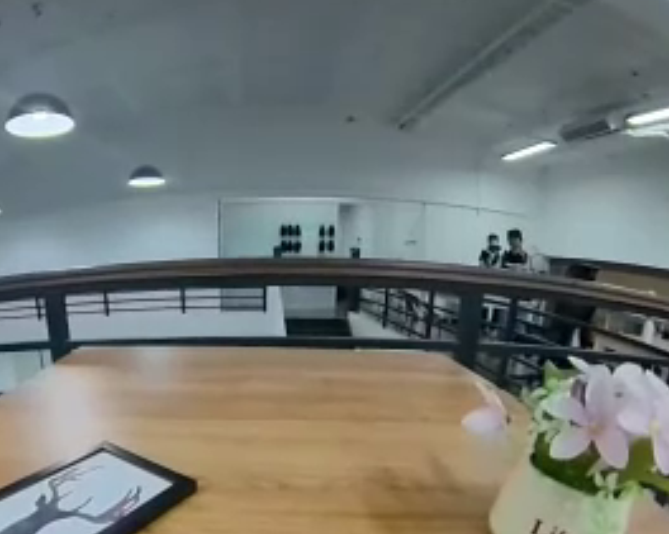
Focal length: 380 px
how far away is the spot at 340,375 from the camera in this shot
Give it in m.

0.787

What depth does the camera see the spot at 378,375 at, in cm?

81.9

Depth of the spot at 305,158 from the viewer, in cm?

585.0

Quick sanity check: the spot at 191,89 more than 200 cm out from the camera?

yes

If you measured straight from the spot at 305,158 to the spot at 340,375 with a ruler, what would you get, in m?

5.377

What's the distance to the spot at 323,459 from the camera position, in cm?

42.9

